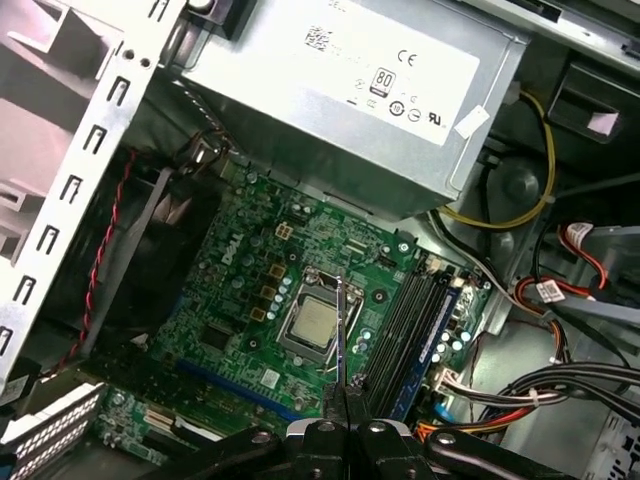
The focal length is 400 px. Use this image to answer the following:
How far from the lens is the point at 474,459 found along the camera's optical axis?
9.9 cm

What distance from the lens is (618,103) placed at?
17.5 centimetres

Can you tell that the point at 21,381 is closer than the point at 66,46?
Yes

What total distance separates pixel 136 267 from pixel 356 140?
11.9cm

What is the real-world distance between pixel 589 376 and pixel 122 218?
28.6 centimetres

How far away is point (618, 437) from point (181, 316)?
0.37 m

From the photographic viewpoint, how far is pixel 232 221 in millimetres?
315

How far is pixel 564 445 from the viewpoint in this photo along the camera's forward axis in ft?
1.08

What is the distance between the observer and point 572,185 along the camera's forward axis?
31.7 cm

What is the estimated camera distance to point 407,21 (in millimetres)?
173

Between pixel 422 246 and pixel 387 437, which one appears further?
pixel 422 246

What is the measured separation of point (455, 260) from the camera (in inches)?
12.47

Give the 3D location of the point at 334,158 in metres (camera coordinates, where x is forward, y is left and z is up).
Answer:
(0.194, -0.007, 0.042)

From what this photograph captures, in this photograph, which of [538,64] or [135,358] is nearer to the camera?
[538,64]

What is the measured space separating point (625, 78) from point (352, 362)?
243mm

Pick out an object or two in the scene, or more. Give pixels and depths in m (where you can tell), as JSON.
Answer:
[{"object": "socket", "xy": [315, 319], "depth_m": 0.307}, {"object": "grey power-supply box", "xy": [340, 89], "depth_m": 0.173}, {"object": "ram", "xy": [340, 329]}]

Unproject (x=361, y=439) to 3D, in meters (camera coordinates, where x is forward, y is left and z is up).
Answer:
(0.108, -0.011, -0.054)

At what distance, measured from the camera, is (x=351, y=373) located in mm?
307
